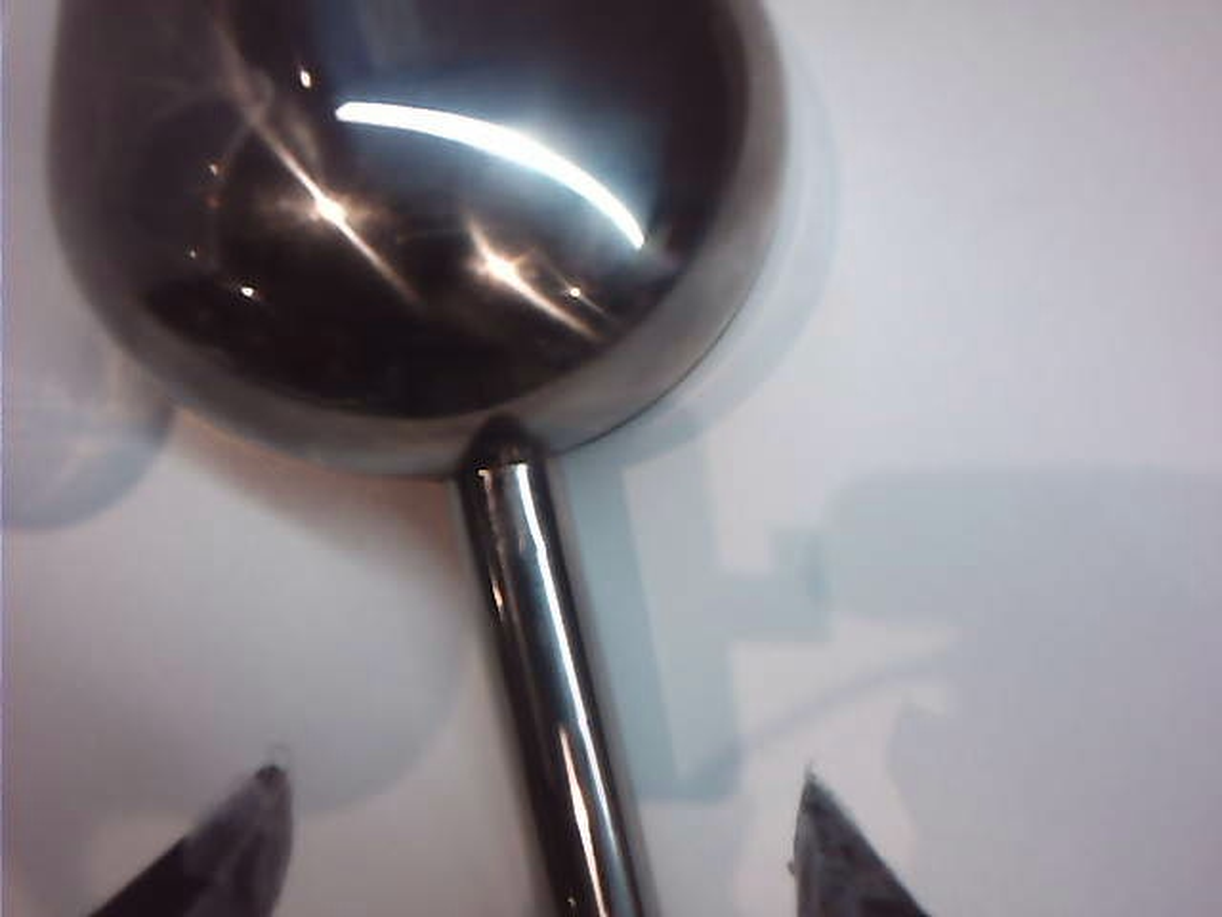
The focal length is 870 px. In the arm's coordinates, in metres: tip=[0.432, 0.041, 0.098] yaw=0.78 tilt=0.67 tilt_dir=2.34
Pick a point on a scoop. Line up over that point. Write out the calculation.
Scoop: at (426, 237)
Going straight down, the gripper lands at: (563, 726)
Gap right in the picture ≈ -0.019 m
Gap up in the picture ≈ 0.068 m
Picture right, in the arm's axes = (cos(yaw), sin(yaw)) = (cos(0.78), sin(0.78)) = (0.711, 0.703)
Picture up, in the arm's axes = (-sin(yaw), cos(yaw)) = (-0.703, 0.711)
Move = gap right * picture right + gap up * picture up = -0.019 * (0.711, 0.703) + 0.068 * (-0.703, 0.711) = (-0.061, 0.035) m
Goal = tip + move = (0.432, 0.041) + (-0.061, 0.035) = (0.371, 0.076) m
Distance to move = sqrt((-0.061)^2 + 0.035^2) = 0.070 m
Lined up already (within 0.02 m)? 0.070 >= 0.02, so no
